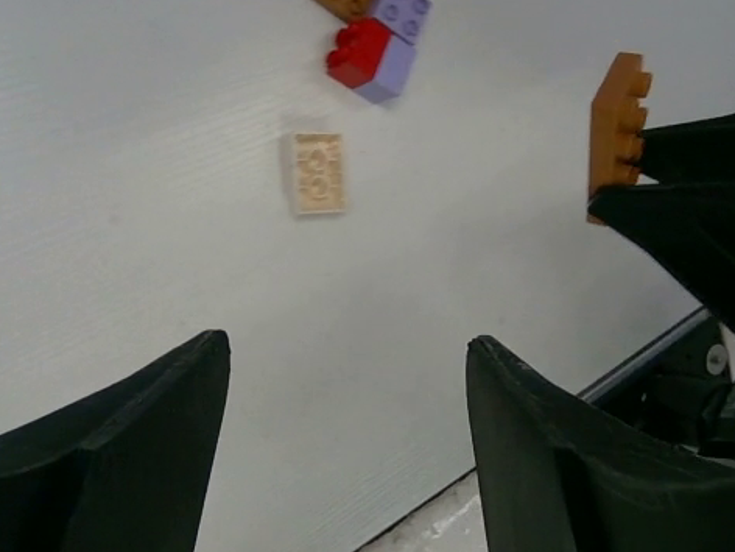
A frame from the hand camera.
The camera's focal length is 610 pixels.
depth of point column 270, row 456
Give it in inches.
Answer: about 14.9 inches
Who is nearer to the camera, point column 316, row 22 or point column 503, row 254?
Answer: point column 316, row 22
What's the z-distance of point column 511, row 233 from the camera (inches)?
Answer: about 17.9 inches
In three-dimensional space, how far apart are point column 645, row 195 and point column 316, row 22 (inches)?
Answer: about 9.3 inches
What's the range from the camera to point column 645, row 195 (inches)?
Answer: about 8.8 inches
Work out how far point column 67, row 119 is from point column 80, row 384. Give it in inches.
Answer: about 5.5 inches
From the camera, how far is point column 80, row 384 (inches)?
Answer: about 12.8 inches
